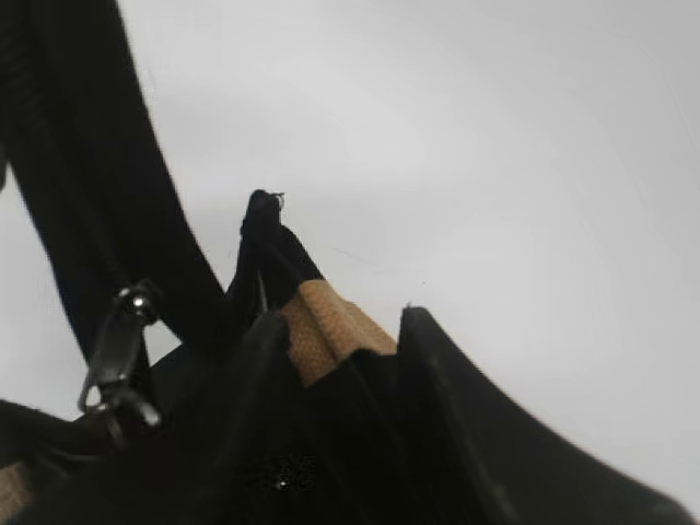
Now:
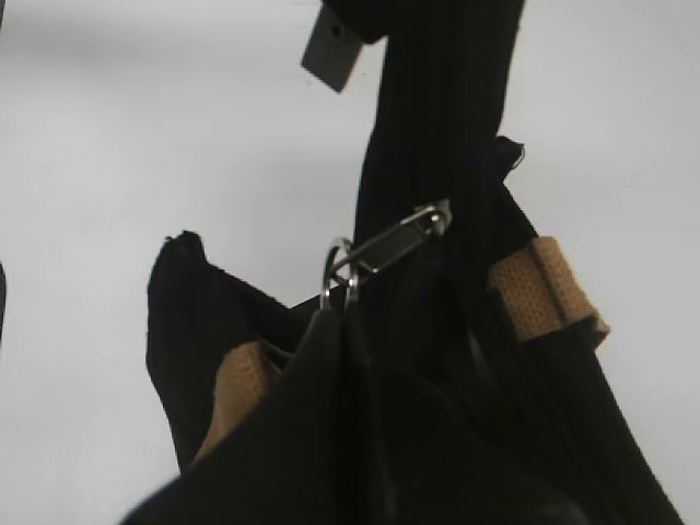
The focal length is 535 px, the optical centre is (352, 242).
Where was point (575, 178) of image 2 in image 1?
[400, 198]
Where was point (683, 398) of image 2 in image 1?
[522, 384]
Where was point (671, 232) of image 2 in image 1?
[489, 233]
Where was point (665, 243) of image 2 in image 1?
[486, 244]
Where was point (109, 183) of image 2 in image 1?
out of view
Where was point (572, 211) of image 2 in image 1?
[401, 229]
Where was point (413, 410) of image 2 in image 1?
on the gripper
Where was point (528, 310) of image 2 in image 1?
[306, 355]
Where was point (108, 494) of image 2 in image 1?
out of view
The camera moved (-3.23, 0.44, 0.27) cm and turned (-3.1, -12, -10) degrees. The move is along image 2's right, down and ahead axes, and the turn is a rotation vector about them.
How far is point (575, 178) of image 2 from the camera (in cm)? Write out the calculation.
Same point in image 1: (400, 198)
Lens distortion: small
Corrected for the turn = (400, 198) rotated by (3.1, 12, 10) degrees = (527, 186)
Parallax in x = 527 - 575 = -48 px
Pixels from centre = 527 - 352 = 175 px
Depth = (focal length * move right - pixels from centre * move ahead) / parallax = (535 * (-3.23) - 175 * 0.27) / (-48) = (-1728.05 - 47.25) / (-48) = -1775.3 / (-48) = 37.0 cm
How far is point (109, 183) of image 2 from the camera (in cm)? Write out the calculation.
Same point in image 1: out of view, so can't triangulate
Estimated depth ≈ 33.8 cm
